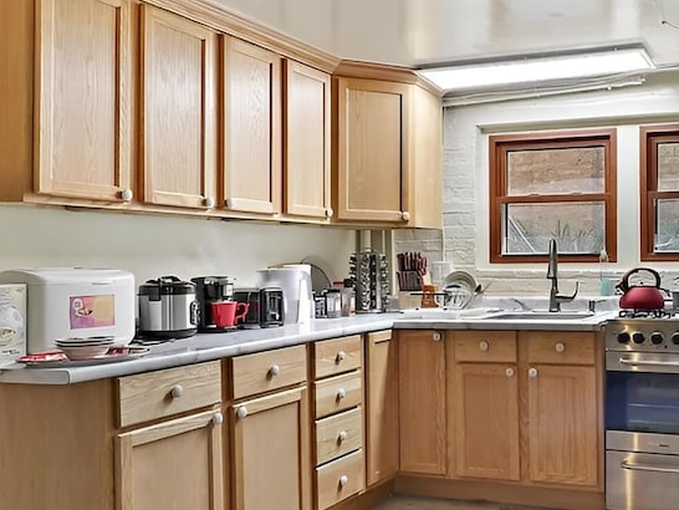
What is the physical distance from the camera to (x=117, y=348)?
2773mm

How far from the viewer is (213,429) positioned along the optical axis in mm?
3042

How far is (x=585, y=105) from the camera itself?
5.09 meters

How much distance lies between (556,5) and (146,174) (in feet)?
5.60

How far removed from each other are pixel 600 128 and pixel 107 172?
2971 mm

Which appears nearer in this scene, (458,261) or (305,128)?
(305,128)

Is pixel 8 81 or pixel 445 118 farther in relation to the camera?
pixel 445 118

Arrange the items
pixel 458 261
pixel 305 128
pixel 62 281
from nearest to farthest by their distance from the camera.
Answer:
pixel 62 281, pixel 305 128, pixel 458 261

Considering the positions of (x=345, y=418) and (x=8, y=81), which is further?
(x=345, y=418)

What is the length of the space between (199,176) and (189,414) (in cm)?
107

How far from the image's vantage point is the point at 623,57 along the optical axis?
4.47 meters

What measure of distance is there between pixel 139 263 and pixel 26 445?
1164 mm

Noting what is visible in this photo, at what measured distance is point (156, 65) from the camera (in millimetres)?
3371

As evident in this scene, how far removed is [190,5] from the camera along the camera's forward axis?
3.51 metres

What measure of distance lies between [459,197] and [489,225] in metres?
0.24

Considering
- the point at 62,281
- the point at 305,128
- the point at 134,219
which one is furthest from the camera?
the point at 305,128

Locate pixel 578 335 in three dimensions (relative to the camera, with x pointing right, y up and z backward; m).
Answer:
(1.07, -0.36, -4.16)

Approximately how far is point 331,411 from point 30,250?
1.40 meters

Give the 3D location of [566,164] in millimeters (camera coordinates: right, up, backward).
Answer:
(1264, 502, -5212)

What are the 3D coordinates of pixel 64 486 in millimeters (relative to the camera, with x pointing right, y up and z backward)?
(-778, -655, -2606)

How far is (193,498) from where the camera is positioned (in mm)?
2944

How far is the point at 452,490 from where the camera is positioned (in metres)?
4.49

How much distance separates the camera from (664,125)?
496 cm
